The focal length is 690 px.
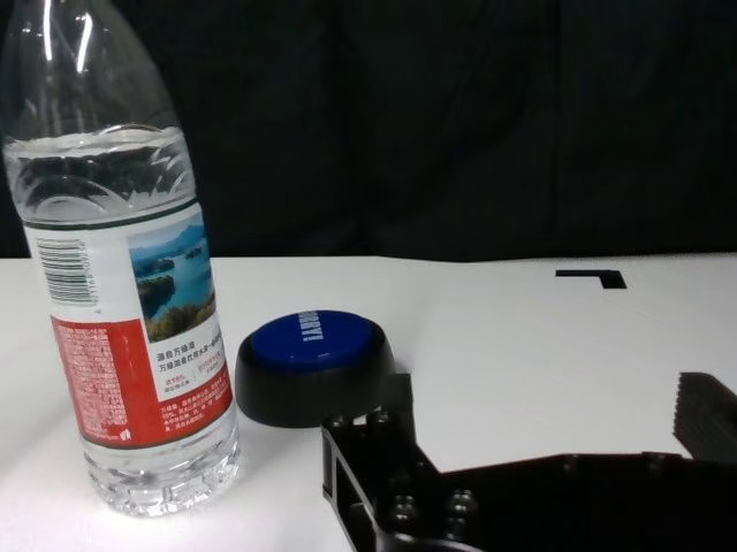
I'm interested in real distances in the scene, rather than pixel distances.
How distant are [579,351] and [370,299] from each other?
16.8 cm

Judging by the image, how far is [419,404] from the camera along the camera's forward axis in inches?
14.25

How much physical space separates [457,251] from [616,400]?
25.1 centimetres

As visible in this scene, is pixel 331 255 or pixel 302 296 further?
pixel 331 255

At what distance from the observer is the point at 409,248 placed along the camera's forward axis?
0.597 m

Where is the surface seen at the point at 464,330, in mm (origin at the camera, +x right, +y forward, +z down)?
(55, 449, 29)

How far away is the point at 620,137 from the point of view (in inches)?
20.43

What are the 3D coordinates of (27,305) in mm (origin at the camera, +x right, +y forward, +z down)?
(-280, 558, 16)

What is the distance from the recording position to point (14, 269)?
653 millimetres

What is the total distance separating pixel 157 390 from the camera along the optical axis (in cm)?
26.7

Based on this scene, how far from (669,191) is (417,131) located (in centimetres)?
19.8

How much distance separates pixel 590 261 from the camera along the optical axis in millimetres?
559

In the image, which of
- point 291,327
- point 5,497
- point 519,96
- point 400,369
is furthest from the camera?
point 519,96

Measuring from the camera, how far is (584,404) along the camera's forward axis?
349 mm

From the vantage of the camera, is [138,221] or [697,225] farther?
[697,225]

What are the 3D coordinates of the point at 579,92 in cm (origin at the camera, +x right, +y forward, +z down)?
(14.6, 51.0, -14.0)

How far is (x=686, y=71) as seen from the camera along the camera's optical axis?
0.494 m

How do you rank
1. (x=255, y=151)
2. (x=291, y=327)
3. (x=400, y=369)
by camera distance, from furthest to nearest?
(x=255, y=151)
(x=400, y=369)
(x=291, y=327)

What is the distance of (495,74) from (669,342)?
0.233 meters

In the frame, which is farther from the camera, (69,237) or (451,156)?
(451,156)

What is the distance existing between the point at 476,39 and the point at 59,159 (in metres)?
0.354

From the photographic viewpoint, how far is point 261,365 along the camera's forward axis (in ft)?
1.147

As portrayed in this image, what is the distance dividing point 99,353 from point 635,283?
38.1 cm
